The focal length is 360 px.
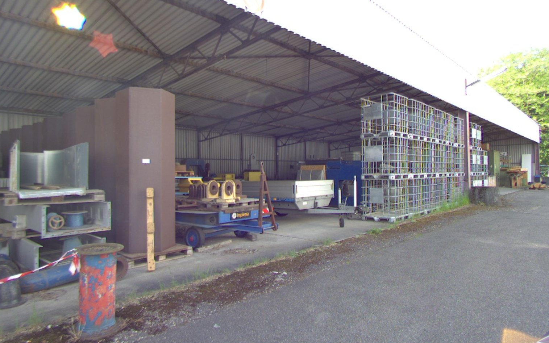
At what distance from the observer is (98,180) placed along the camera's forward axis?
6232 millimetres

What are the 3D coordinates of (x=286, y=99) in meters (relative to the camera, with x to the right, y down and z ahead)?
(0.59, -3.44, 17.89)

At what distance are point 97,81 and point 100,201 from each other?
8.54m

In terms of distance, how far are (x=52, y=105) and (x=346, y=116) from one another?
16765mm

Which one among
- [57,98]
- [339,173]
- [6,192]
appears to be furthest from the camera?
[57,98]

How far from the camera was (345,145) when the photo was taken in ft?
118

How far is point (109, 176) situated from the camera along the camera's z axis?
6.22m

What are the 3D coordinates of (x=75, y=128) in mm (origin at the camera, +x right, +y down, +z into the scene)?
(-3927, -825, 6918)

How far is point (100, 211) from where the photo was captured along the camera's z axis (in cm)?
523

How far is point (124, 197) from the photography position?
5.58 m

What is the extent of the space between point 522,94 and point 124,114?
166 feet

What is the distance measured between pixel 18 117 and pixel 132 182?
1341cm

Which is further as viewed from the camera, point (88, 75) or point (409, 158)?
point (88, 75)

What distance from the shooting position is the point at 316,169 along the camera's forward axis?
14.0 meters

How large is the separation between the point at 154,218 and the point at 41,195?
164 cm

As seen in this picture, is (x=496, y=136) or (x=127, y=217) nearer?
(x=127, y=217)

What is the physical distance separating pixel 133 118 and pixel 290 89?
462 inches

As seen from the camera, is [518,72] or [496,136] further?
[518,72]

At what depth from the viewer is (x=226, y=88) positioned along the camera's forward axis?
1546cm

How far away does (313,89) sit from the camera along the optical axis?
16.9 m

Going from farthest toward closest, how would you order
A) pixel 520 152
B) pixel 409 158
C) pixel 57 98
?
pixel 520 152, pixel 57 98, pixel 409 158

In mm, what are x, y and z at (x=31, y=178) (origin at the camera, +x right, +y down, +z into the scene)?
(-4440, 121, 6390)

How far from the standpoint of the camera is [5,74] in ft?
37.6
